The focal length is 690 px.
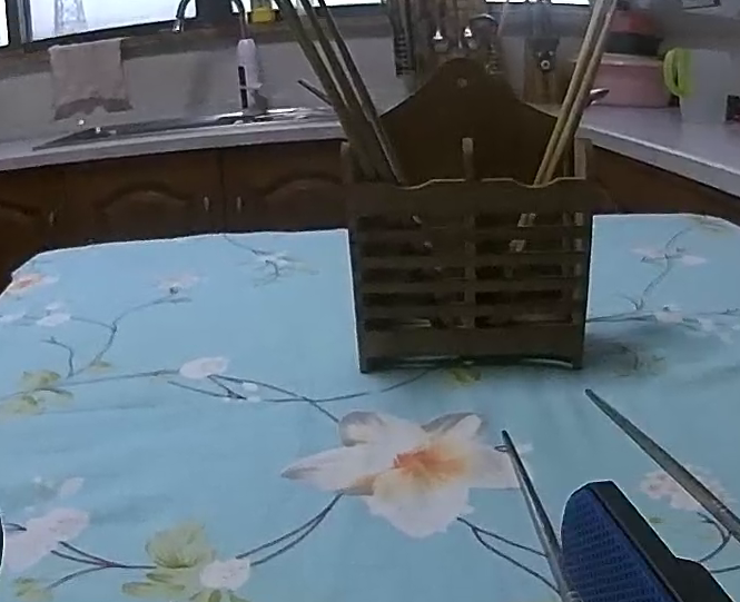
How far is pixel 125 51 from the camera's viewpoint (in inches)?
71.11

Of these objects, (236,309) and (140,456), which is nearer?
(140,456)

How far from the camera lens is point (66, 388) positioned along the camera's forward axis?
1.302ft

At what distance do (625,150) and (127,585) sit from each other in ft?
3.429

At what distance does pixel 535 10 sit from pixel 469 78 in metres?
1.482

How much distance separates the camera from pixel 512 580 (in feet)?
0.798

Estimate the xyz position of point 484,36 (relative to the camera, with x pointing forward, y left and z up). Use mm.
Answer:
(1699, -315, 689)

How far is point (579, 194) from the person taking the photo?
382 millimetres

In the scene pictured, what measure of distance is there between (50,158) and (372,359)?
3.923 ft

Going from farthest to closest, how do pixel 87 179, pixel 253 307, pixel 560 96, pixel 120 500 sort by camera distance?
1. pixel 560 96
2. pixel 87 179
3. pixel 253 307
4. pixel 120 500

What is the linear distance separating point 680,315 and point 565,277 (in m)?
0.144

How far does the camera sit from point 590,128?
3.999ft

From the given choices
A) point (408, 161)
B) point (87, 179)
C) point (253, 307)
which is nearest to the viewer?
point (408, 161)

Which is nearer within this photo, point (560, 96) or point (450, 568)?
point (450, 568)

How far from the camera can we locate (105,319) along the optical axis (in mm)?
513

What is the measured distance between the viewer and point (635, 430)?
0.338 meters

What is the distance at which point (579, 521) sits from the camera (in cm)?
10.6

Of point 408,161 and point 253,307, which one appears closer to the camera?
point 408,161

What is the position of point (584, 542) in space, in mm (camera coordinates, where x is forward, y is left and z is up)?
(103, -36, -39)

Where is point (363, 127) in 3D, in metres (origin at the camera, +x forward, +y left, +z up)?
(0.380, 0.003, 0.098)

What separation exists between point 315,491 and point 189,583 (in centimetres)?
7.9

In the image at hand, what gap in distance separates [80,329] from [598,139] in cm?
98.8

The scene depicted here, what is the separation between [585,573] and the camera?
0.102 m
